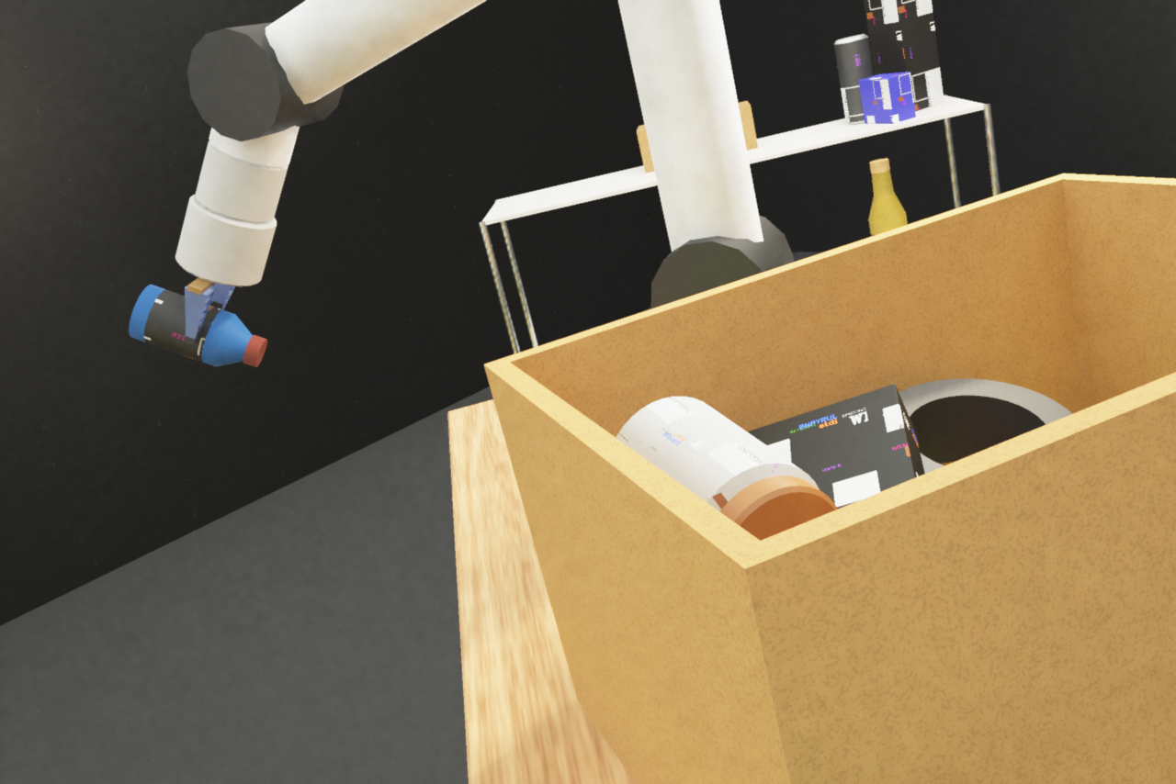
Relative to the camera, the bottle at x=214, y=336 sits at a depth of 104 centimeters.
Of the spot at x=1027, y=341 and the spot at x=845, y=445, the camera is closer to the spot at x=845, y=445.
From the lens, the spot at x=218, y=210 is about 98 centimeters away.
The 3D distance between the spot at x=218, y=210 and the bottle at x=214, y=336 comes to 13 centimeters.
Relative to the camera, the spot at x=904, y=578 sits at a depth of 33 centimeters.
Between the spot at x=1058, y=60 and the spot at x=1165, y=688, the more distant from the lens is the spot at x=1058, y=60.
